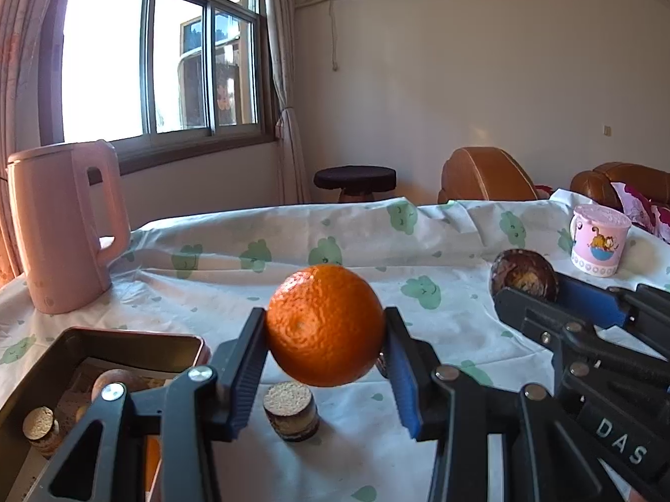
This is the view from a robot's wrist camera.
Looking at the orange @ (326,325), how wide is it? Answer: 42 millimeters
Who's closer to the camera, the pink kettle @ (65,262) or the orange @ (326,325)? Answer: The orange
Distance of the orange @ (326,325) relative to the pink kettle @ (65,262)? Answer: 383 millimeters
